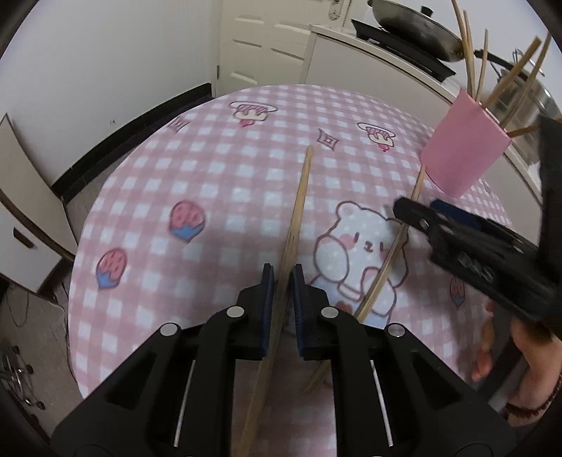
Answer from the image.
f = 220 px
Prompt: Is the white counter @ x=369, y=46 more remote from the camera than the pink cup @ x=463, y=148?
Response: Yes.

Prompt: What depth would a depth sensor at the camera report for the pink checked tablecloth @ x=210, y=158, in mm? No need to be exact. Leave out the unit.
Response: 169

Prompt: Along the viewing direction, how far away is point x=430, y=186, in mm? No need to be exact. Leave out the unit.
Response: 200

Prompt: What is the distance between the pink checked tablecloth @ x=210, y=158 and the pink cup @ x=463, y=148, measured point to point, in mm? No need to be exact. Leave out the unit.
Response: 247

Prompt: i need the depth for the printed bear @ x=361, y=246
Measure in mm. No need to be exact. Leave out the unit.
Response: 147

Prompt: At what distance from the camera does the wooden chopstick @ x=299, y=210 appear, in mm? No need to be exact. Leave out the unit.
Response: 154

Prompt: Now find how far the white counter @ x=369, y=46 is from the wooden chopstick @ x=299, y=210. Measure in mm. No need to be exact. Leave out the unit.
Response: 442

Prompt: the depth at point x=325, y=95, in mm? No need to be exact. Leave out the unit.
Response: 263

